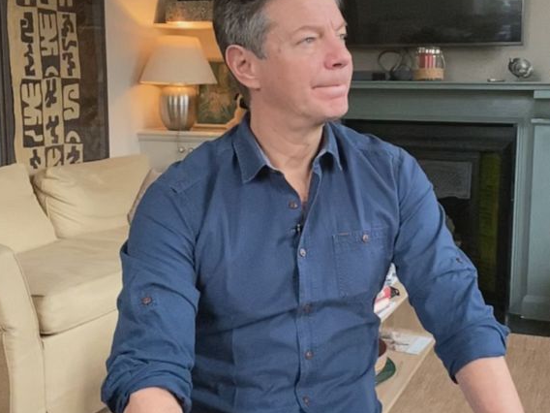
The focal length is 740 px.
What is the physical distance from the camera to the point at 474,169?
3.40m

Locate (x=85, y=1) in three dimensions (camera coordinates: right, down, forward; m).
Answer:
(-0.97, -1.06, 3.91)

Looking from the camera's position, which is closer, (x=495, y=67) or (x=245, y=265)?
(x=245, y=265)

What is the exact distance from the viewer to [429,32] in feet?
11.1

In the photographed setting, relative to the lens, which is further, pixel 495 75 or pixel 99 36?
pixel 99 36

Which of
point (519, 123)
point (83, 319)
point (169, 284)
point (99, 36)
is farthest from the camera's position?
point (99, 36)

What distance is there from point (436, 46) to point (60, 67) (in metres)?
1.84

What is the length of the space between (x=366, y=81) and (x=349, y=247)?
2.40 metres

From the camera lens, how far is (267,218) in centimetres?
114

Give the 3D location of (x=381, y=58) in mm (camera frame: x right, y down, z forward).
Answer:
(524, -725, 3599)

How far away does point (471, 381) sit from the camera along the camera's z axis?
1.07 metres

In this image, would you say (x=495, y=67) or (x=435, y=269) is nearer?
(x=435, y=269)

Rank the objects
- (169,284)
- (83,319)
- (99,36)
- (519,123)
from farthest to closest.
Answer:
1. (99,36)
2. (519,123)
3. (83,319)
4. (169,284)

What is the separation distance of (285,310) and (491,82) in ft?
7.65

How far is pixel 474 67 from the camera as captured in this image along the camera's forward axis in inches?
133

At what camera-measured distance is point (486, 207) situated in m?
3.42

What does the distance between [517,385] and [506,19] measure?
158cm

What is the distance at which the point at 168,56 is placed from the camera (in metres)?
4.07

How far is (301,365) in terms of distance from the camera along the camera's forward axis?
1133mm

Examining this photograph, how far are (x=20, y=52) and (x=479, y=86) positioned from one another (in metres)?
2.09

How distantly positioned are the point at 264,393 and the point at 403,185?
392 mm

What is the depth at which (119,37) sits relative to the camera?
163 inches

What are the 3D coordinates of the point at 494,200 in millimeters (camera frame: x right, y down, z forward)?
(1019, -28, 3386)
